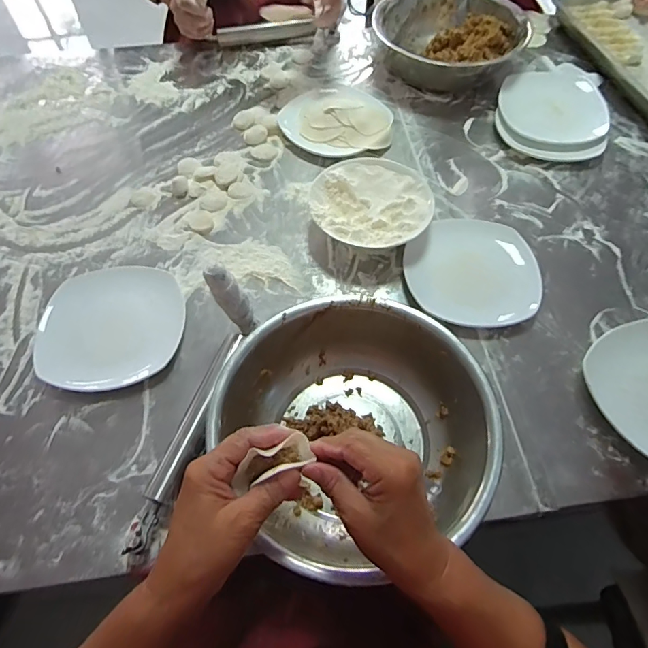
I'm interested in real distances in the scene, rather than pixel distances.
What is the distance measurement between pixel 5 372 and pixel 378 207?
530mm

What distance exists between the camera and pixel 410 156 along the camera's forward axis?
0.762m

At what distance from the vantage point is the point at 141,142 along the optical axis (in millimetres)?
781

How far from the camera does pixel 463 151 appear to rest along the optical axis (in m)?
0.768

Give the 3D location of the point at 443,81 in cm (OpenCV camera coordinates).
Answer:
(21.6, -43.9, 82.2)

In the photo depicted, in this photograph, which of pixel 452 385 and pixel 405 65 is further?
pixel 405 65

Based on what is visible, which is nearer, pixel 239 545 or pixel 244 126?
pixel 239 545

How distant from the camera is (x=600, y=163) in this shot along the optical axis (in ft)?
2.451

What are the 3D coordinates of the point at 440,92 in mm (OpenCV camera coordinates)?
(217, -432, 847)

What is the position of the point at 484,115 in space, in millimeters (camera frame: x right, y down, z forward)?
(289, -376, 818)

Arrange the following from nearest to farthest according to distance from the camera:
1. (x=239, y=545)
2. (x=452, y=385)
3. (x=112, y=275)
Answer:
1. (x=239, y=545)
2. (x=452, y=385)
3. (x=112, y=275)

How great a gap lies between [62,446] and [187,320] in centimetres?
20.2

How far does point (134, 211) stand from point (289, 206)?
23.9 centimetres

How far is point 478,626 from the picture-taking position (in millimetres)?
311

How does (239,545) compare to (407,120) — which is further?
(407,120)

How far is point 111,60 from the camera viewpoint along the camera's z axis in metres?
0.918

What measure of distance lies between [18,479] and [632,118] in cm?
107.5

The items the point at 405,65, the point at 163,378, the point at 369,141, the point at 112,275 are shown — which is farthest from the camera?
the point at 405,65

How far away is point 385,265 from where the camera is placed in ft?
2.103

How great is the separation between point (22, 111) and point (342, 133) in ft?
1.918

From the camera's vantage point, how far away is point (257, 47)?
0.934 metres

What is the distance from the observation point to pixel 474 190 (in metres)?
0.720

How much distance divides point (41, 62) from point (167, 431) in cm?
84.3
